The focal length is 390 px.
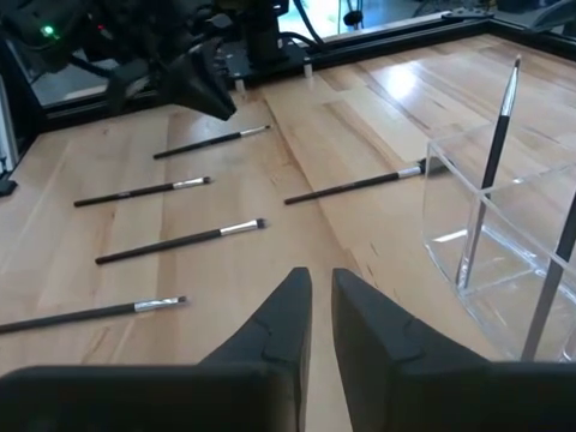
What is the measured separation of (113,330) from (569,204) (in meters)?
0.34

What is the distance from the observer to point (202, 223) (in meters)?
0.34

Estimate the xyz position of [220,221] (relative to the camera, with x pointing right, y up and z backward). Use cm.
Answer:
(-5.9, -0.5, -33.7)

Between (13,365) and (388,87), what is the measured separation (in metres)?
0.49

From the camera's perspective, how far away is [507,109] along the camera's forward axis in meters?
0.24

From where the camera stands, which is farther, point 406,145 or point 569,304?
point 406,145

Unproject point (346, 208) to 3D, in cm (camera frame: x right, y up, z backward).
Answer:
(4.8, 0.7, -32.6)

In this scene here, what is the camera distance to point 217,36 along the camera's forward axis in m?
0.44

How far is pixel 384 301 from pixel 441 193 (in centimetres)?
26.6

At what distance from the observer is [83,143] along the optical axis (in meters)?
0.52

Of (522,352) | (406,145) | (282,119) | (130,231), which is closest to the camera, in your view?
(522,352)

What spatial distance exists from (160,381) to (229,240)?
283 mm

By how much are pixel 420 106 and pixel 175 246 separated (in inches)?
12.76

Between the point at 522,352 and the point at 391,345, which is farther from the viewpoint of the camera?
the point at 522,352

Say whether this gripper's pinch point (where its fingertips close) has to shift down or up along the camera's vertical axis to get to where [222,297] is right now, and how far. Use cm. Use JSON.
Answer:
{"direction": "down", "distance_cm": 3.7}

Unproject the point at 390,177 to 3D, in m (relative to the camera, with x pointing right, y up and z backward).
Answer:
(0.091, 0.035, -0.347)

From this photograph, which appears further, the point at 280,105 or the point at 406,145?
the point at 280,105

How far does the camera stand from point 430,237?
28.5 centimetres

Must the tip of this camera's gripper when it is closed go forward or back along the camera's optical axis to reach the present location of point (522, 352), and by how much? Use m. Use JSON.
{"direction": "forward", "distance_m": 0.098}

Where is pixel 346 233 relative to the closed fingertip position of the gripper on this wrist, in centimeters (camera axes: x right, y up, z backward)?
(3.5, 0.6, -19.3)

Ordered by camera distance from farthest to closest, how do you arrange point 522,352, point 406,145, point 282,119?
1. point 282,119
2. point 406,145
3. point 522,352

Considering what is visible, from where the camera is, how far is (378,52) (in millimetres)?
619

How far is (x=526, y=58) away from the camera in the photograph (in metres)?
0.53

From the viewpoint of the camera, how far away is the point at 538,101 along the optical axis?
1.402 ft

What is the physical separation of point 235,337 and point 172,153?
0.42 m

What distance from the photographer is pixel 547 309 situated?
19.9cm

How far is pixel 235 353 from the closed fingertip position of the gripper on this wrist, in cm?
5.2
